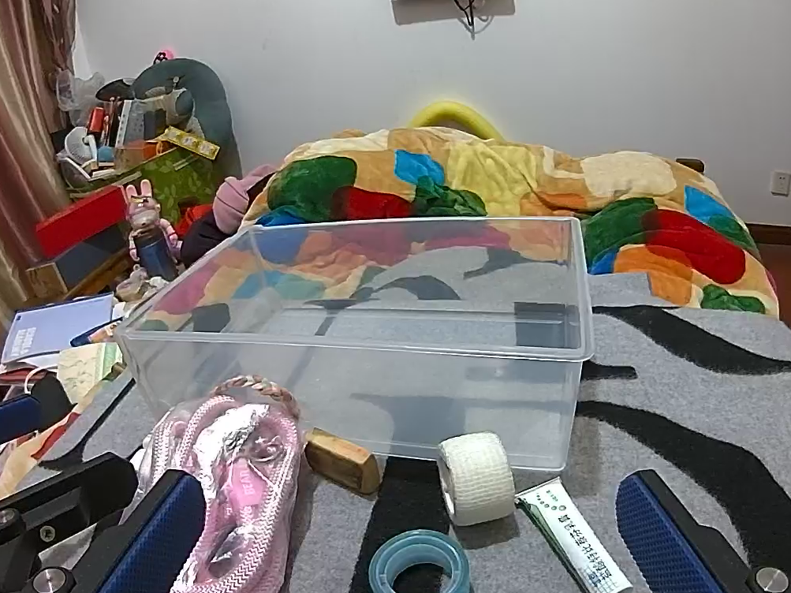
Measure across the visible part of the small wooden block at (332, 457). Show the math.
Real size ≈ 4.2 cm
Edges: (305, 444), (381, 482)
Size in the image = √((381 − 305)² + (482 − 444)²) = 85 px
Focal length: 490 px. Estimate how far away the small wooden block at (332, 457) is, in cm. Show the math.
Distance from the camera = focal length × real size ÷ size in the image = 490 × 4.2 ÷ 85 = 24.2 cm
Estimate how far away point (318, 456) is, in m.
0.235
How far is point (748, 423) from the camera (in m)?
0.215
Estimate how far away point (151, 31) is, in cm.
156.1
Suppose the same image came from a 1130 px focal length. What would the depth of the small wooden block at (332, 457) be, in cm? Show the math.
Distance from the camera = focal length × real size ÷ size in the image = 1130 × 4.2 ÷ 85 = 55.8 cm
